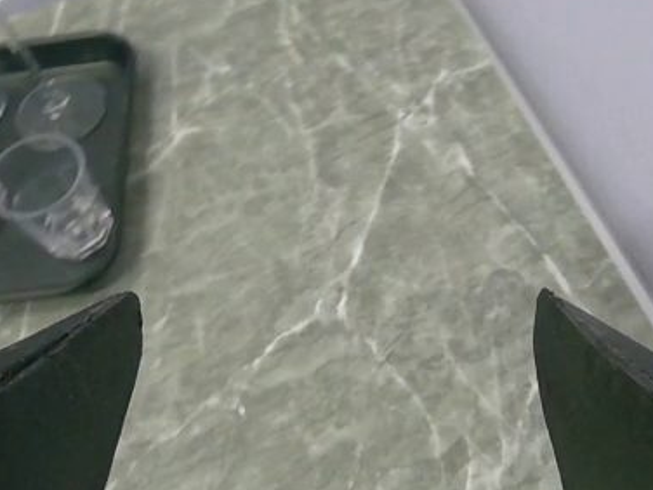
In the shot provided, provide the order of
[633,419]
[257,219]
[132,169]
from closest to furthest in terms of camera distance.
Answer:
[633,419] < [257,219] < [132,169]

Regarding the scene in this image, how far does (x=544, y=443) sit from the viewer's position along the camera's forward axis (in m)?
0.395

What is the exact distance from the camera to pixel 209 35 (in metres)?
0.584

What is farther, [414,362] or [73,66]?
[73,66]

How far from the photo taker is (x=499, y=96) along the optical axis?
0.519 m

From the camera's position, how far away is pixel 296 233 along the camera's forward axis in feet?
1.579

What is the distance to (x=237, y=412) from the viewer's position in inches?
16.73

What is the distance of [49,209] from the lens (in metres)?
0.475

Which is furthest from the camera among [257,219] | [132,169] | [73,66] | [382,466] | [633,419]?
[73,66]

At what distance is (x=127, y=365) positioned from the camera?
5.70 inches

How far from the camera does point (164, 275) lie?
0.477 m

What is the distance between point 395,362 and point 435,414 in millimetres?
40

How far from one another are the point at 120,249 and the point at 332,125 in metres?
0.180

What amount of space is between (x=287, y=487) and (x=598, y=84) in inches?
12.85

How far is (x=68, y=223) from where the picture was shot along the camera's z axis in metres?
0.485

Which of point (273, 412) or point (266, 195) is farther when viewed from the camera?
point (266, 195)

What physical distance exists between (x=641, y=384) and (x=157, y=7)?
59.8 centimetres

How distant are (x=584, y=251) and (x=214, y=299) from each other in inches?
9.87

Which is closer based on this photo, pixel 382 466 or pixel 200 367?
pixel 382 466

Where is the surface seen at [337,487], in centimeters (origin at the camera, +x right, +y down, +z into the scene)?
(0.7, 14.0, 39.8)

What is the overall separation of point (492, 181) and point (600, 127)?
82mm

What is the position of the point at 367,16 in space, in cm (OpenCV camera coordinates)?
(3.5, -19.4, 57.5)

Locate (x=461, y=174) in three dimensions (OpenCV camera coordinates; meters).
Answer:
(0.097, -0.051, 0.489)
